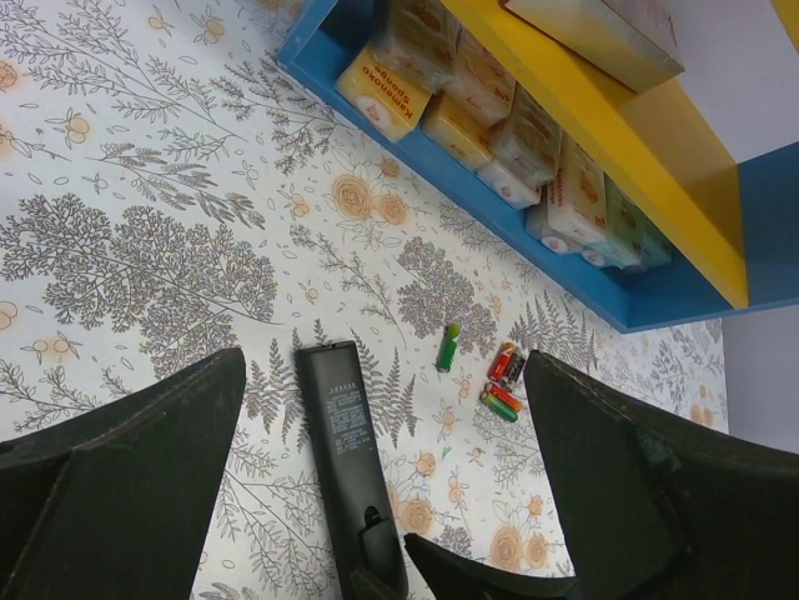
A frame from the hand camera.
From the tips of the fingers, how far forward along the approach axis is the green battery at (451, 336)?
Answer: 6.5 in.
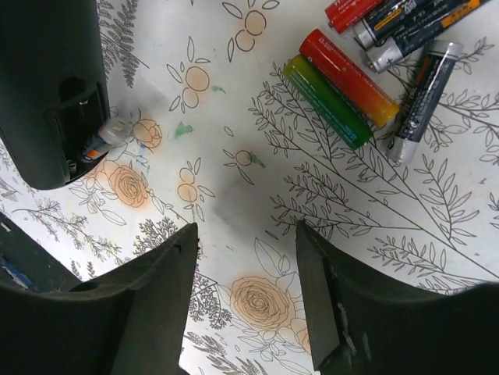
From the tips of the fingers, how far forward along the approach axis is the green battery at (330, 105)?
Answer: 0.7 in.
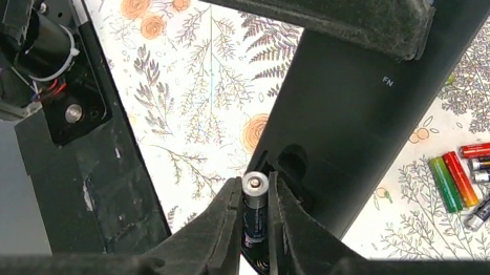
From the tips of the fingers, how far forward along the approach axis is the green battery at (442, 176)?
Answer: 3.7 in.
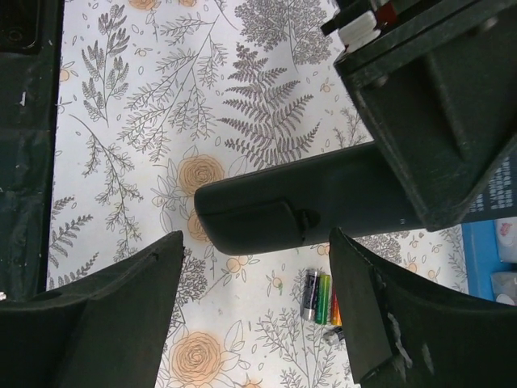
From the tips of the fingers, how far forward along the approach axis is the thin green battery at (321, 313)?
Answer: 0.8 in.
